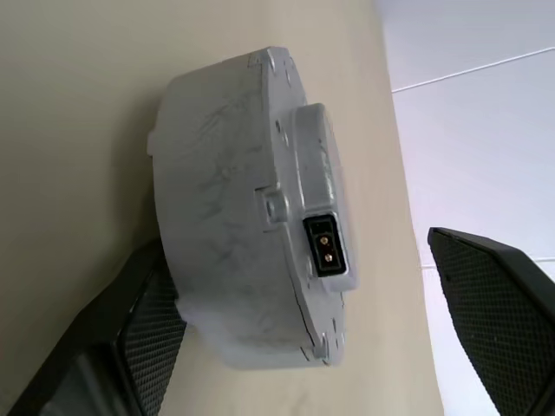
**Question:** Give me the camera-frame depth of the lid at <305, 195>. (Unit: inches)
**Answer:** 3.1 inches

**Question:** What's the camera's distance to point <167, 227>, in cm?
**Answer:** 7.4 centimetres

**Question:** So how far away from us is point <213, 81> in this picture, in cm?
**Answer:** 8.3 centimetres

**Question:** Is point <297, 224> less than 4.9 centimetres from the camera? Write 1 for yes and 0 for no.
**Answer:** 0

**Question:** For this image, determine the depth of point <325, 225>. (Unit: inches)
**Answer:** 3.1 inches

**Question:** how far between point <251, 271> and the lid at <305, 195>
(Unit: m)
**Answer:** 0.021 metres

